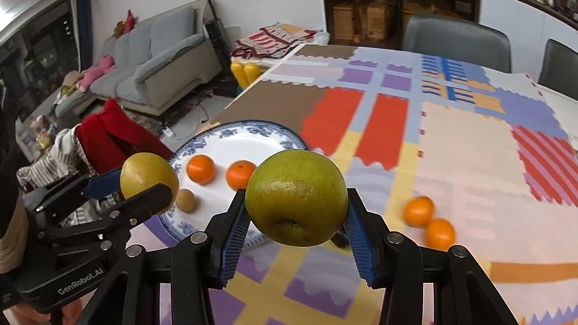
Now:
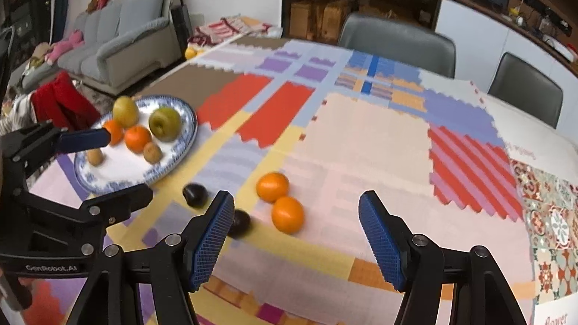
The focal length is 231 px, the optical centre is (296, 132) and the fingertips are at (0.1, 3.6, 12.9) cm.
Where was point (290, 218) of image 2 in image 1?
[449, 239]
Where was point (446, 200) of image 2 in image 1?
[539, 196]
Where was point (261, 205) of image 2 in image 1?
[408, 230]
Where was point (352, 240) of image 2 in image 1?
[487, 247]
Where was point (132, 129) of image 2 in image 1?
[235, 166]
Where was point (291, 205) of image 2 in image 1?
[447, 226]
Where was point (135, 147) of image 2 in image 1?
[241, 186]
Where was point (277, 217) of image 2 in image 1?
[434, 240]
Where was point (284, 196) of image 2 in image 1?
[433, 218]
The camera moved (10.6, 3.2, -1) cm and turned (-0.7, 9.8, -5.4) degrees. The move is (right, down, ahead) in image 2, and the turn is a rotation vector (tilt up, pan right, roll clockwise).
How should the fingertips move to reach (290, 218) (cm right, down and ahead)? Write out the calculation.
In image 1: (449, 239)
Lens distortion: too large to triangulate
Depth ~ 19.6 cm
Right of the camera ~ -0.5 cm
Down from the camera ~ 7.7 cm
Offset = (right, down, depth) - fingertips = (-0.5, 7.7, 19.6) - (0.1, 3.6, 12.9) = (-0.6, 4.1, 6.7) cm
Would closing now pinch that exact spot? no
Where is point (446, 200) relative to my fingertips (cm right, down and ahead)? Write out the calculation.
In image 1: (539, 196)
Lens distortion: too large to triangulate
Depth ~ 23.8 cm
Right of the camera ~ 18.9 cm
Down from the camera ~ 8.6 cm
Offset = (right, down, depth) - fingertips = (18.9, 8.6, 23.8) - (0.1, 3.6, 12.9) = (18.8, 5.0, 10.9) cm
Would closing now pinch that exact spot? no
